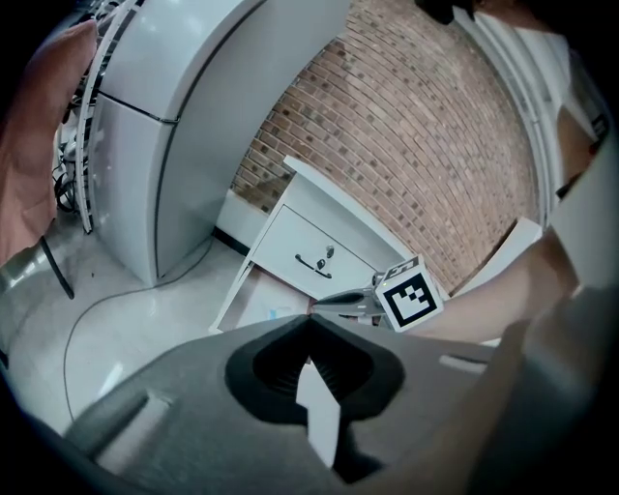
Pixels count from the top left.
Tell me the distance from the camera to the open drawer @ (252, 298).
About 19.3 inches.
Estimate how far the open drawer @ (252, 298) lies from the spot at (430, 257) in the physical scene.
About 51.0 inches.
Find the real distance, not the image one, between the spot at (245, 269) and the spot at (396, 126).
About 39.8 inches.
